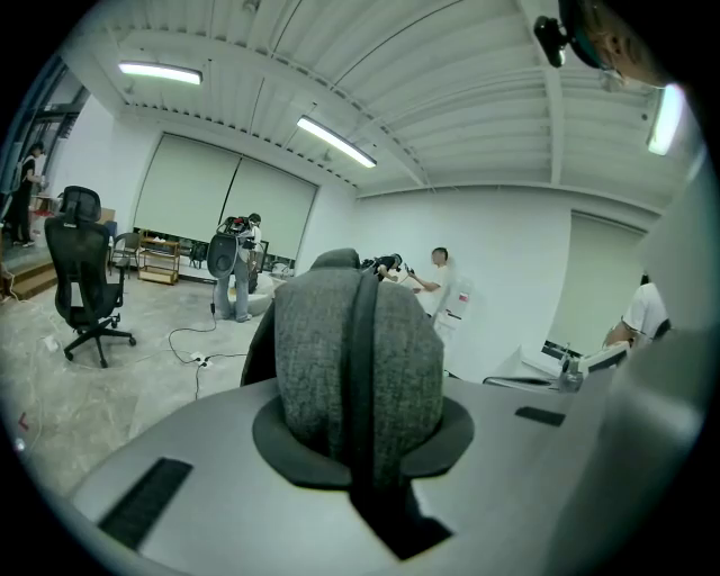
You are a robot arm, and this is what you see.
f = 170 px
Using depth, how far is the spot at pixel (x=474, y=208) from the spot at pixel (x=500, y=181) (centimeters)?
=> Around 48.4 cm, point to point.
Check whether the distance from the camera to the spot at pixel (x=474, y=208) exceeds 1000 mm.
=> Yes
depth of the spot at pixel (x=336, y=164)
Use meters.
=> I'd estimate 2.850 m.
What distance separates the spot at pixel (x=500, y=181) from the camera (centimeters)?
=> Roughly 152.2 cm.
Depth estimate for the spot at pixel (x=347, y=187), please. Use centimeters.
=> It's roughly 356.7 cm from the lens.
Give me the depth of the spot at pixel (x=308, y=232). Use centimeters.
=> Around 340.2 cm.
